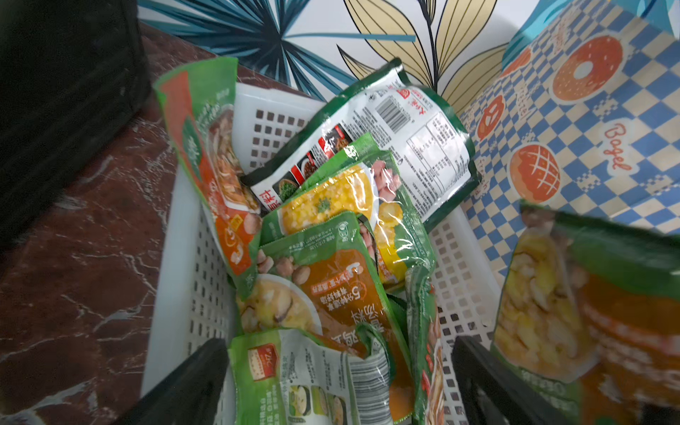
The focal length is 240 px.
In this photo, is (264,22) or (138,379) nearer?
(138,379)

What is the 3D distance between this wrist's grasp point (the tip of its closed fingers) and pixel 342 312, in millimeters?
96

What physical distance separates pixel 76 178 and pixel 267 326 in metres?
0.223

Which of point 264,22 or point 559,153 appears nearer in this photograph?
point 559,153

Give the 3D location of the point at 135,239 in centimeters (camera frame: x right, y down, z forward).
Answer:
(-18.7, 2.4, 21.7)

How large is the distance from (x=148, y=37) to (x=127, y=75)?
178 mm

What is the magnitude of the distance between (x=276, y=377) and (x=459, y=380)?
0.136 meters

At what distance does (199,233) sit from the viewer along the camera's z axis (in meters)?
0.149

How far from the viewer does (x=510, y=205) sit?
22.5 centimetres

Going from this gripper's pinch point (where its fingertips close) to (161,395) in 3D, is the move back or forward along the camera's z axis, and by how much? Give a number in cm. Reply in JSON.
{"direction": "back", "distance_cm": 3.1}

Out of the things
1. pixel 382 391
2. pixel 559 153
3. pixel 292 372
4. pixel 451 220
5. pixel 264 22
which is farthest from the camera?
pixel 264 22

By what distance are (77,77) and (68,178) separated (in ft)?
0.270

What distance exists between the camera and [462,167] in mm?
243

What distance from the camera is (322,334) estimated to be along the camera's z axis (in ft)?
0.606

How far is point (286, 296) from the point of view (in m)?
0.197

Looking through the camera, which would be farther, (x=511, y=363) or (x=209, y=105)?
(x=209, y=105)

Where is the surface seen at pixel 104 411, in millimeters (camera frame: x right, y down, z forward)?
(-160, 128, 162)

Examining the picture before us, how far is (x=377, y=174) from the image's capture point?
0.749 ft

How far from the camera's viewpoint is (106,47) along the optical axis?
0.651ft

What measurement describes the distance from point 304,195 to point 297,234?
36mm

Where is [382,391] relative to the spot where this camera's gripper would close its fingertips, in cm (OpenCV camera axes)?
(2.4, 4.4, 3.8)

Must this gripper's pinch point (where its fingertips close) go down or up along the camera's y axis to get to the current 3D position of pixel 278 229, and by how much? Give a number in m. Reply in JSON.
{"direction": "up", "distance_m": 0.034}

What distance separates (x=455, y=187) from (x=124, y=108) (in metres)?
0.351

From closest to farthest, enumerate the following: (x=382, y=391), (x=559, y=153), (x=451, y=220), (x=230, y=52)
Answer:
(x=382, y=391) → (x=559, y=153) → (x=451, y=220) → (x=230, y=52)

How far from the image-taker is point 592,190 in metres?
0.178

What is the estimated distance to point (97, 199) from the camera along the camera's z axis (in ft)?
0.724

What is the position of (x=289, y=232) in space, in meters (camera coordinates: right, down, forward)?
(-0.047, 0.019, 0.226)
